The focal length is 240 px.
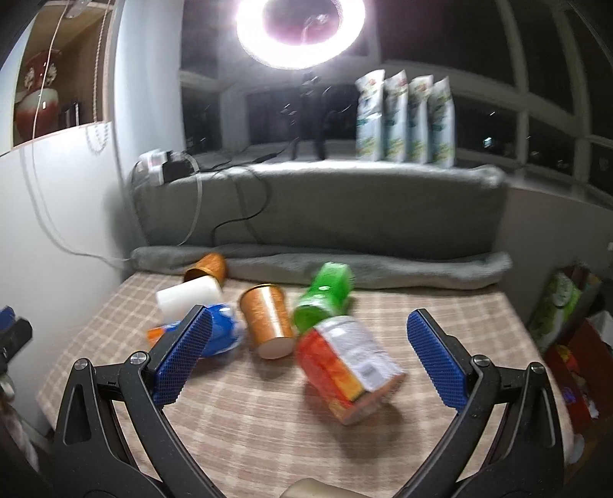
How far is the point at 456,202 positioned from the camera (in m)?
0.36

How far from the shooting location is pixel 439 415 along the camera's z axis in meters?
0.18

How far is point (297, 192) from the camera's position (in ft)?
1.32

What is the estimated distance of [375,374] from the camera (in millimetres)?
171

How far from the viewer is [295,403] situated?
0.22 m

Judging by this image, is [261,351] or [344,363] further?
[261,351]

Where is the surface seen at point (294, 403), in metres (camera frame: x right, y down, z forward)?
(-0.015, 0.180, 0.219)

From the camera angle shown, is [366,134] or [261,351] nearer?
[261,351]

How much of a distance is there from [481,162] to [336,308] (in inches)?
48.39

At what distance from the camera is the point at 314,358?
0.675ft

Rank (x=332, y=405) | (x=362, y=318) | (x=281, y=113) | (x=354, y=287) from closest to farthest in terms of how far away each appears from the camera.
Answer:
(x=332, y=405)
(x=362, y=318)
(x=354, y=287)
(x=281, y=113)

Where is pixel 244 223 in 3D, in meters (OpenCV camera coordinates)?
(-0.123, -0.037, 0.448)

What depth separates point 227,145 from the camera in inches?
42.61

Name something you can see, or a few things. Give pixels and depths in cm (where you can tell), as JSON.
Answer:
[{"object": "orange cup", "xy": [206, 267], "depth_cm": 38.1}, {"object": "white cup", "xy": [189, 296], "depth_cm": 30.2}, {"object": "green bottle", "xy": [325, 297], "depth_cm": 29.9}, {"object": "blue-orange bottle", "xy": [214, 331]}, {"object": "red-orange can", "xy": [350, 373], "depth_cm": 17.7}]

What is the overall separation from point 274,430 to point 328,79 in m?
1.22

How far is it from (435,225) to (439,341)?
14.24 inches

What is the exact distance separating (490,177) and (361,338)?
1.251 feet

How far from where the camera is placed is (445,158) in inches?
18.68
